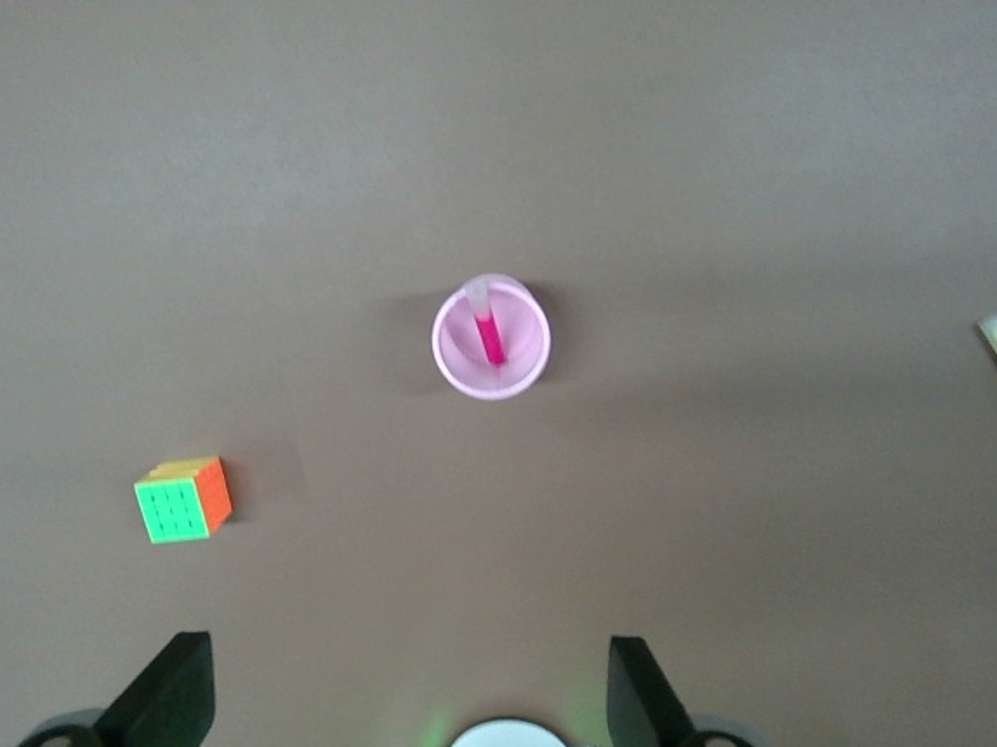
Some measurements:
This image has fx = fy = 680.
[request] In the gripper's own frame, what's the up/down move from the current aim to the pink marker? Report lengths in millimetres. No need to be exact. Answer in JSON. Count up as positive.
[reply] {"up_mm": 131}
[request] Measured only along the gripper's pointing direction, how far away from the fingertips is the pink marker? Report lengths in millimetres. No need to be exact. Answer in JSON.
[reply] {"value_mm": 347}
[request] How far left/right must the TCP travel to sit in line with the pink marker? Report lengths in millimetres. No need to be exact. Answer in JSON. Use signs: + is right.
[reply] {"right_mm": 27}
